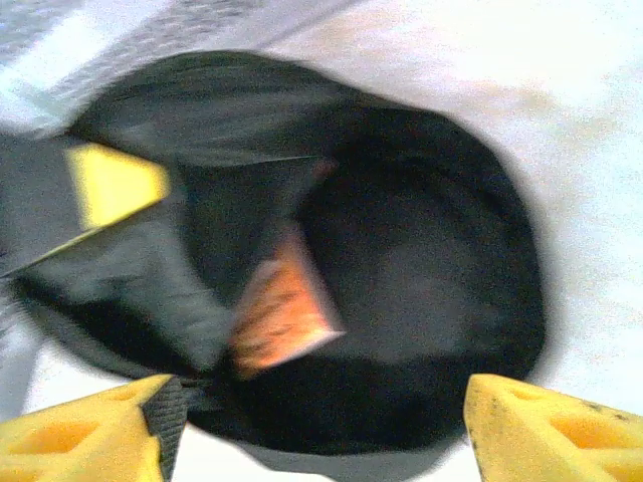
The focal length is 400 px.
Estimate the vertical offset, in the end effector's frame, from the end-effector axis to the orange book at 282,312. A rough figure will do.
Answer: Shift 13 cm down.
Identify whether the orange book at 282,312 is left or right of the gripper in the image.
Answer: Left, that's it.
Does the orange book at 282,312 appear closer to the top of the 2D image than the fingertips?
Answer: Yes.
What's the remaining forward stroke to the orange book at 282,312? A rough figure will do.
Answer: 22 cm more.
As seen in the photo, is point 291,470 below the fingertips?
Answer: Yes.
